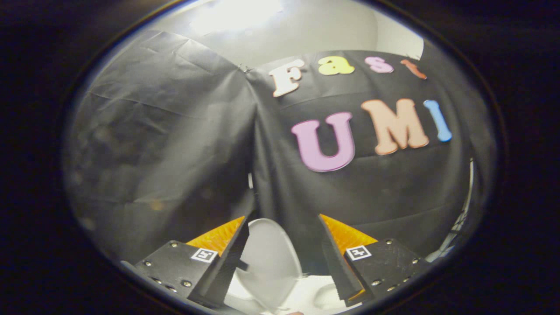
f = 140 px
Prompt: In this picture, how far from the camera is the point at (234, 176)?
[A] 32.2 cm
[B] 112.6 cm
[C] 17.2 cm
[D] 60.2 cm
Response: D

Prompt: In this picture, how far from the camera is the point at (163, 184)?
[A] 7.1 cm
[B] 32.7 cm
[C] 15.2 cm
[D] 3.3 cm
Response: B

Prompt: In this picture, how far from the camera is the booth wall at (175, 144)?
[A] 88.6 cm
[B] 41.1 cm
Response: B

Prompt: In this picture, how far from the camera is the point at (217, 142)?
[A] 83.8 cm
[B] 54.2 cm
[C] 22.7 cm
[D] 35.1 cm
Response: B

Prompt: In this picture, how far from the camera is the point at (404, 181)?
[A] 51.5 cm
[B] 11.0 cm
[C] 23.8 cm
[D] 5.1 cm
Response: A

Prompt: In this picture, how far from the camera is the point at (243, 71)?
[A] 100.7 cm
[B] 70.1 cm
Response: A

